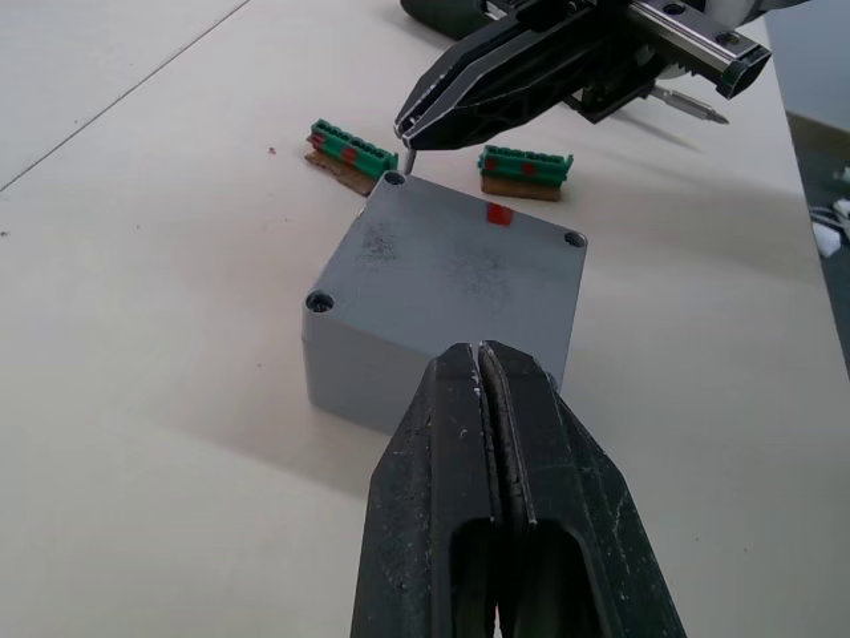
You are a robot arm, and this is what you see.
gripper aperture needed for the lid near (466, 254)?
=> 6.7 cm.
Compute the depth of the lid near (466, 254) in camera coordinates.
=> 15.3 cm.
